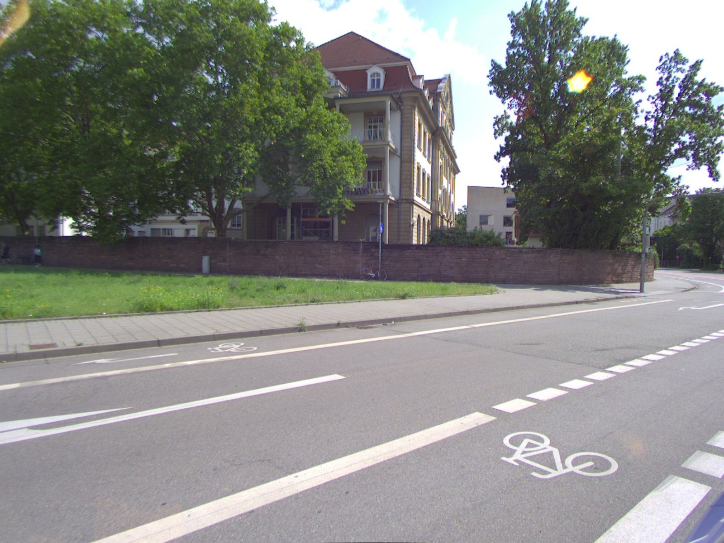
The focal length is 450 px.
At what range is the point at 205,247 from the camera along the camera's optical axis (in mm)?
30716

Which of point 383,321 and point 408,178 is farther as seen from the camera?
point 408,178

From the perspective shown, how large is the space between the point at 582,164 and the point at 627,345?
2533 centimetres

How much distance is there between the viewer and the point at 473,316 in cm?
1302

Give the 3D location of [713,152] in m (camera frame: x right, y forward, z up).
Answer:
(22.08, 27.28, 7.17)

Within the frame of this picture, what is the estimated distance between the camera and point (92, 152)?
1063 inches

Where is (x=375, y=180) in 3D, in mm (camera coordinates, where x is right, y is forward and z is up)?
(1203, 37452, 7304)

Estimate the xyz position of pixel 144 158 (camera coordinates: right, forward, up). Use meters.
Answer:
(-12.99, 27.31, 6.50)

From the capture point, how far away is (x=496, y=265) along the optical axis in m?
27.7

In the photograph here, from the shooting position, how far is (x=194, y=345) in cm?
827

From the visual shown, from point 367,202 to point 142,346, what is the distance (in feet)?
110

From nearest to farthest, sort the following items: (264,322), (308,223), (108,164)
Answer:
(264,322) → (108,164) → (308,223)

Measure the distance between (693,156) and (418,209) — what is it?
2121cm

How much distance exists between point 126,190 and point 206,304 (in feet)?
59.7

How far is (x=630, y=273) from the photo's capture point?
32500mm

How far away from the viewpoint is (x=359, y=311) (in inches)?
495

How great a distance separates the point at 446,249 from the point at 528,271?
562 cm

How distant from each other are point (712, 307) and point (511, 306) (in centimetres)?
771

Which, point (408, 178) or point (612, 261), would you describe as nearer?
point (612, 261)

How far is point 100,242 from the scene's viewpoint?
30765 mm

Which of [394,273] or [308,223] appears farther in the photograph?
[308,223]

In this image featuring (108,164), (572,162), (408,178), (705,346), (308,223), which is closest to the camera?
(705,346)

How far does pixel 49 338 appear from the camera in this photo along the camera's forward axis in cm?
801
